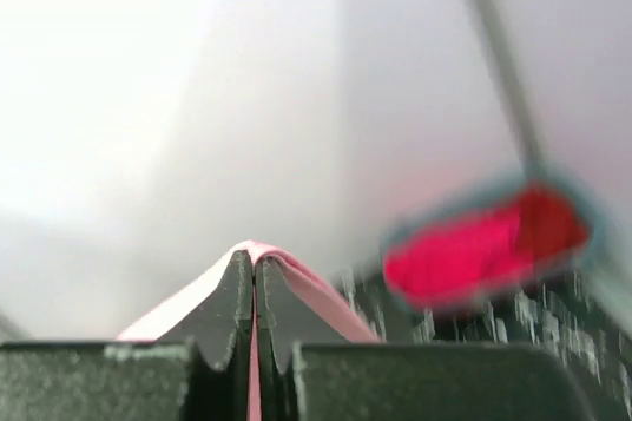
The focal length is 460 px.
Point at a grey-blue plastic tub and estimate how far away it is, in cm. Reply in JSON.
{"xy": [486, 197], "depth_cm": 88.4}
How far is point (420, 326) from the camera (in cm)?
81.2
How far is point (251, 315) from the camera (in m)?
0.094
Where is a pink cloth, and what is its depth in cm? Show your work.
Position in the image: (468, 254)
Edge pixels: (392, 285), (516, 239)
Size in the image = √((516 − 392)² + (285 − 239)²) = 132 px
Real size ≈ 22.2 cm
Distance = focal length × real size / size in the image = 460 × 22.2 / 132 = 77.4 cm
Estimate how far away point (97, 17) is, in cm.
71.7
